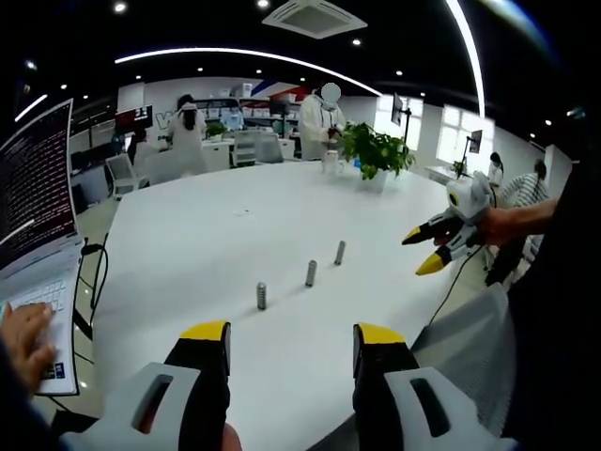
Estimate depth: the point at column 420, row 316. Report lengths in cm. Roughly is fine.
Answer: 31
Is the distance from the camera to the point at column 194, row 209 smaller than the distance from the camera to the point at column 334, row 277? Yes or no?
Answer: No
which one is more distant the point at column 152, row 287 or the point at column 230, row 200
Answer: point at column 230, row 200
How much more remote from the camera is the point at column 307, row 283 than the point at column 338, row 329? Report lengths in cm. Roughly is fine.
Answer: 8
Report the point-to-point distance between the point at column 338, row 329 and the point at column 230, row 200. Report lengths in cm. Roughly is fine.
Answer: 59
